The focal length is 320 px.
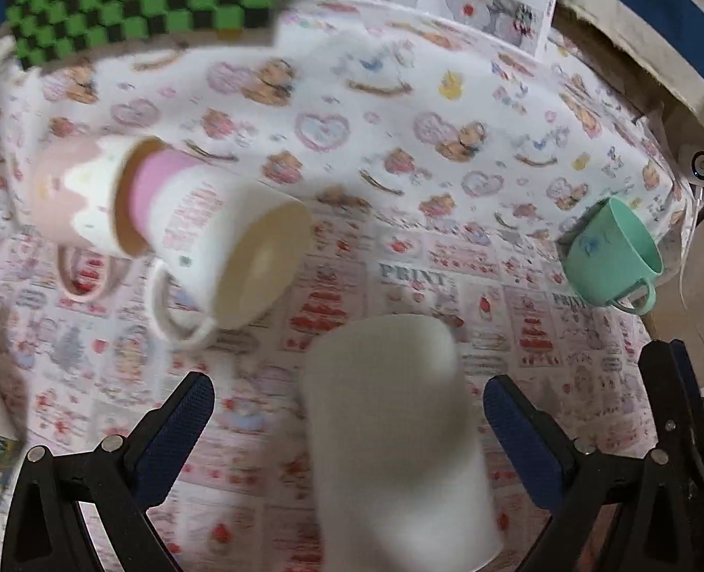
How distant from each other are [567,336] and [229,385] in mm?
276

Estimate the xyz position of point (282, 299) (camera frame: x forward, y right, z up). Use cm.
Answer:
(20.4, -4.5, -0.8)

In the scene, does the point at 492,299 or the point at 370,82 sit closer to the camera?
the point at 370,82

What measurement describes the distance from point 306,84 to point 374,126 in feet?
0.175

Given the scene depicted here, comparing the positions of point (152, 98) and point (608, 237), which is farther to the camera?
point (608, 237)

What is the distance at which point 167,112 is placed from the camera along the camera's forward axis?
0.160 metres

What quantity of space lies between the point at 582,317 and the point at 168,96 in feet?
1.276

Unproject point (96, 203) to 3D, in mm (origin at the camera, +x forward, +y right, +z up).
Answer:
(131, -141, 45)

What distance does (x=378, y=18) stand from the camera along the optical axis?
142mm

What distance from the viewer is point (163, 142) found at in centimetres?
17.2

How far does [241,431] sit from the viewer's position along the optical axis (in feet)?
0.515

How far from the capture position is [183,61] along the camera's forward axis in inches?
5.06

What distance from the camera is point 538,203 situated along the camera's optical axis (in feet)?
0.806

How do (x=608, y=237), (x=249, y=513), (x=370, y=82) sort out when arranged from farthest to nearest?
1. (x=608, y=237)
2. (x=370, y=82)
3. (x=249, y=513)

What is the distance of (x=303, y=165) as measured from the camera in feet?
0.723

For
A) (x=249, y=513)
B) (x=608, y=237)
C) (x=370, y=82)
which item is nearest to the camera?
(x=249, y=513)

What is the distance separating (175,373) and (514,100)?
26.9cm

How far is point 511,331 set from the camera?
230mm

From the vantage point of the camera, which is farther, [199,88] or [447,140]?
[447,140]

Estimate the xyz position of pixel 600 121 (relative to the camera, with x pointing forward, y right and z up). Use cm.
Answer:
(17.1, 19.7, 12.9)

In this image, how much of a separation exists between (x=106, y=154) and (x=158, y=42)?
0.070 meters

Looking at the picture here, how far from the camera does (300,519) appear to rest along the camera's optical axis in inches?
5.44

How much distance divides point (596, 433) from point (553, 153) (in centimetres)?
23.8
